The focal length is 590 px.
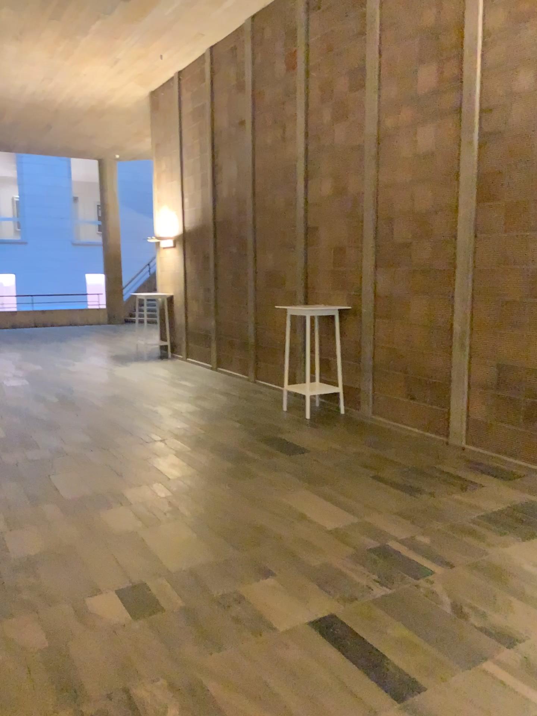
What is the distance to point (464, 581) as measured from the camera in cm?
295

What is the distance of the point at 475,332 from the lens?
489cm

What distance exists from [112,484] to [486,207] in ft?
11.7

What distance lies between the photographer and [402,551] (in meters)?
3.28

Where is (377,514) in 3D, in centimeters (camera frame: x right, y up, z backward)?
(70, -104, -377)

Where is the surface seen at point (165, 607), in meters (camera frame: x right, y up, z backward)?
(-0.47, -1.18, -2.74)

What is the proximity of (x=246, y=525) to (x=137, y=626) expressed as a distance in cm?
111

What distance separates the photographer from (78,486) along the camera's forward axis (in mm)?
4230

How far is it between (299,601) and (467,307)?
302 centimetres

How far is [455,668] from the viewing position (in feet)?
7.62

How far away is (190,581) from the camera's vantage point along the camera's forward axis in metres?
2.95

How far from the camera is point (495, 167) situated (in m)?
4.61

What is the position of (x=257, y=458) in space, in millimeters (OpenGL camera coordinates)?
(-82, -884, -4832)

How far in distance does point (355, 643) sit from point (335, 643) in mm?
82

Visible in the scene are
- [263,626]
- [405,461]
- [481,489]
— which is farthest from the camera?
[405,461]

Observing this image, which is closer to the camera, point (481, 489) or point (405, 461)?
point (481, 489)

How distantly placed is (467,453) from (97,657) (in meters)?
3.48

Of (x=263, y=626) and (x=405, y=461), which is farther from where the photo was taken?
(x=405, y=461)

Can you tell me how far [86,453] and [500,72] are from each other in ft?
14.6

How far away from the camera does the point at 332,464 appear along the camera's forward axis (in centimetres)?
472

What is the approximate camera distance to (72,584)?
9.61 ft

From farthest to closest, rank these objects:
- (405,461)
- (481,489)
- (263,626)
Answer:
(405,461)
(481,489)
(263,626)
